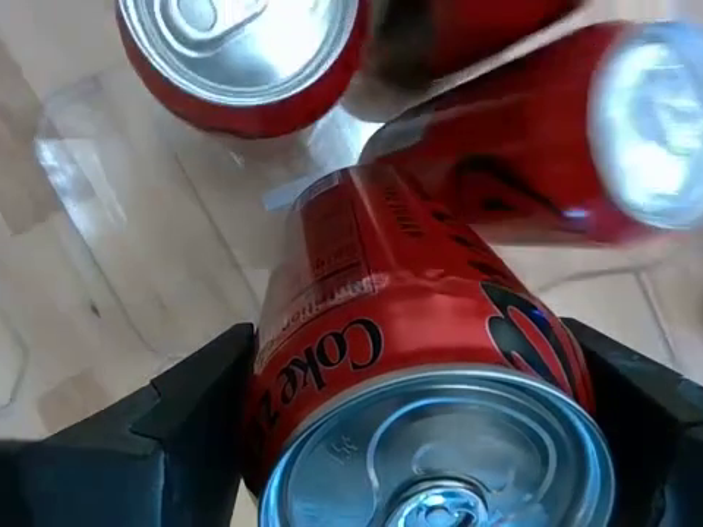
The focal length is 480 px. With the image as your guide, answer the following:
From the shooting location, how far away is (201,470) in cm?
7.2

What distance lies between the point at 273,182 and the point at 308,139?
28 millimetres

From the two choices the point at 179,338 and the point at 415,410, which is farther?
the point at 179,338

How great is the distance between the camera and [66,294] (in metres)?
0.238

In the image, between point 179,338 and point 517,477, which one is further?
point 179,338

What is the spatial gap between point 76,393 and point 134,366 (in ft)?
0.109

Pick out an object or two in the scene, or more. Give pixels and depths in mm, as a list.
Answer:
- red can (419, 368): 64 mm

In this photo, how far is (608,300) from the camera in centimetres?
27.6

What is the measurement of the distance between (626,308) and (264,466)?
0.889 feet

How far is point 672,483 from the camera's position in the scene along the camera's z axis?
0.062 m

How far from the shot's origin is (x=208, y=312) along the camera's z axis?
24.9cm

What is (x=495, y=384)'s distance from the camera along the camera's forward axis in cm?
6.5

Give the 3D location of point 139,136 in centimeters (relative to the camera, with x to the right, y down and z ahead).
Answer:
(-10.4, -6.3, 23.1)

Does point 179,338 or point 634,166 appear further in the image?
point 179,338

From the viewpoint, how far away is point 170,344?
24.9 centimetres

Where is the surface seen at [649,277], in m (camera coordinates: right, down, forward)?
(0.174, 0.008, 0.276)

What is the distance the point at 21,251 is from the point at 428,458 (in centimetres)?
24.3

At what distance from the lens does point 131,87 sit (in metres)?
0.227
